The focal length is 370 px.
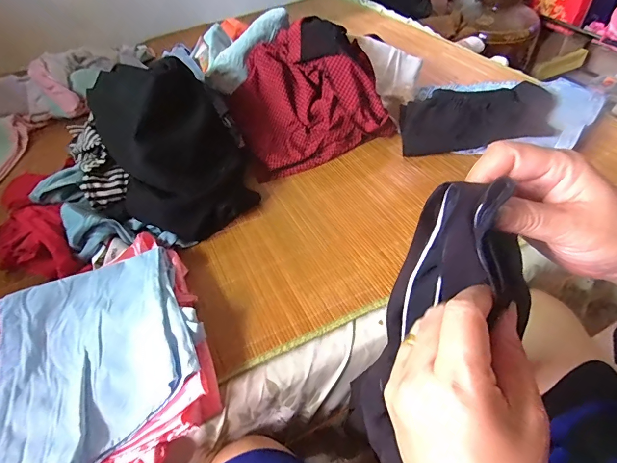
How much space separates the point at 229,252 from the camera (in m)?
0.626

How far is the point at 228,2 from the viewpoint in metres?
1.685

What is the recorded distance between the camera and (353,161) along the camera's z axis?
0.769 meters

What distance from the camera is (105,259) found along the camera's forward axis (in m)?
0.612

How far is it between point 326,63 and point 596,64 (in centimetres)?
189.3

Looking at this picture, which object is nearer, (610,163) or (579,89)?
(610,163)

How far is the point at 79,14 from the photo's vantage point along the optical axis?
5.335 ft

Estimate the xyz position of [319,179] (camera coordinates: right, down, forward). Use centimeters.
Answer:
(2.1, -10.3, 73.9)

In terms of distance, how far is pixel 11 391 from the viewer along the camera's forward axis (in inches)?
18.01

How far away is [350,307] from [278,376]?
134mm

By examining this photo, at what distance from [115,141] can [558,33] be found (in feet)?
6.447

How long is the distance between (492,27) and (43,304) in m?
1.848

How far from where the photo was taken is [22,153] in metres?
0.935

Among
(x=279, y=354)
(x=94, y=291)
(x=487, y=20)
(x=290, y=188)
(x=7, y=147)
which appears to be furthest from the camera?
(x=487, y=20)

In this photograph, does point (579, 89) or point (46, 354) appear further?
point (579, 89)

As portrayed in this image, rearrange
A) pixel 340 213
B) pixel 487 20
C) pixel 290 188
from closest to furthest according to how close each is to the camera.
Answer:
1. pixel 340 213
2. pixel 290 188
3. pixel 487 20

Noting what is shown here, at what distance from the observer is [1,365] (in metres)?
0.482

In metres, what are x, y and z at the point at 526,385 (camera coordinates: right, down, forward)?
(0.108, 0.076, 0.184)

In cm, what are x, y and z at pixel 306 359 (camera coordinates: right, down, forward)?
(-0.2, 17.1, 49.7)

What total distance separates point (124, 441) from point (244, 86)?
2.145ft

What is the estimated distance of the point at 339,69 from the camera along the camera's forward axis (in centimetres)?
71.7

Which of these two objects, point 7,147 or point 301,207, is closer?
point 301,207

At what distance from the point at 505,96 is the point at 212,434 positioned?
2.662ft
